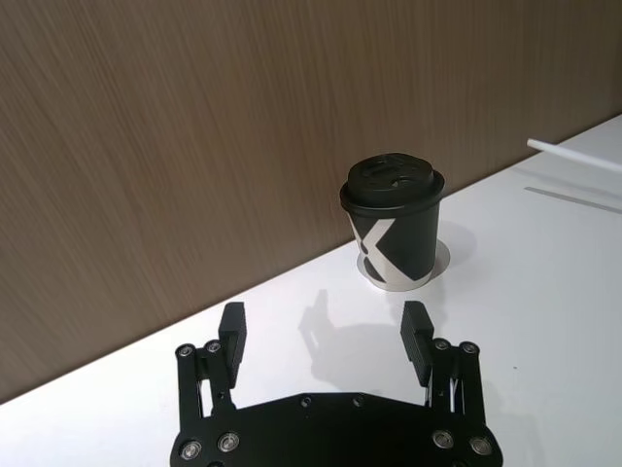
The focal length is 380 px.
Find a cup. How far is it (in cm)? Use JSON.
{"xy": [392, 192], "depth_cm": 29.5}
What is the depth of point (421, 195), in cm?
29.7
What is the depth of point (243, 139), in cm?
34.7
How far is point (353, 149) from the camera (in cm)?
40.6
